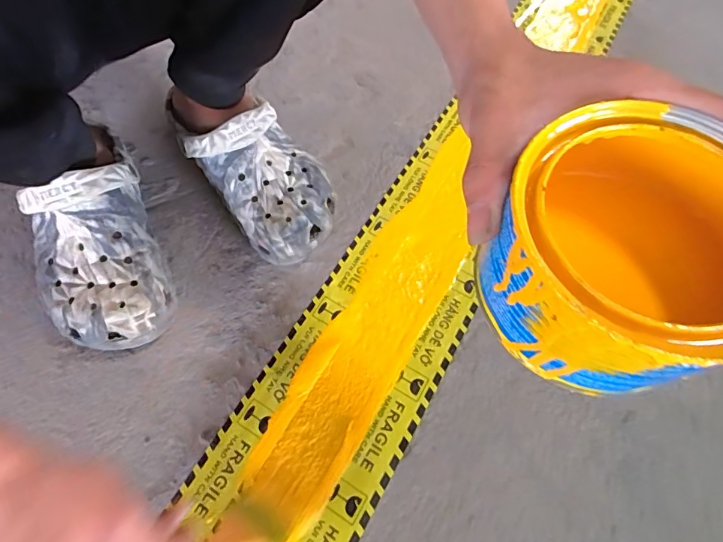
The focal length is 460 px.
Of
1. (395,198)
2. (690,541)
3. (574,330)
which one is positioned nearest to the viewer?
(574,330)

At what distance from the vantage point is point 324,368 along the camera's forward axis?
0.415 m

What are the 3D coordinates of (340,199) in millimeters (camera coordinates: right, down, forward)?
(-24, -78, 495)

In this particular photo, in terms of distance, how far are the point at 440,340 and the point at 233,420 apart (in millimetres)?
196

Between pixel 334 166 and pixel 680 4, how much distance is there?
42.69 inches

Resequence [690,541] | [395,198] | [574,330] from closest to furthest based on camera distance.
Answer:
[574,330], [690,541], [395,198]

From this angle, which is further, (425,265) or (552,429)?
(425,265)

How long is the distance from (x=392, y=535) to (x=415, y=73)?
1.723 ft

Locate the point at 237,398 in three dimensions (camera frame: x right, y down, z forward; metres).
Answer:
(-0.109, 0.111, 0.401)

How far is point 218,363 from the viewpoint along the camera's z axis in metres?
0.418

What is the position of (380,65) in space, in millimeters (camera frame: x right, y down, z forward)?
(23, -275, 600)

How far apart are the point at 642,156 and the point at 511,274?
0.090 meters

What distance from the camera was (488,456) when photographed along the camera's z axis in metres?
0.388

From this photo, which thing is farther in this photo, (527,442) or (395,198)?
(395,198)

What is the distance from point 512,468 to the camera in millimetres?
384

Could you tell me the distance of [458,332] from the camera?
43.4 centimetres

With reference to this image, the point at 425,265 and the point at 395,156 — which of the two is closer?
the point at 425,265

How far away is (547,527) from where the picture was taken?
0.366 m

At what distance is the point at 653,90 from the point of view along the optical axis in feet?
0.613

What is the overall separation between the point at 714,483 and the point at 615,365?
1.039ft

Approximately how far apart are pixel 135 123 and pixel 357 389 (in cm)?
41.2

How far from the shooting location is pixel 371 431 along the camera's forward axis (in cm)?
39.3

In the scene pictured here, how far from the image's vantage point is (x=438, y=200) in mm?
511
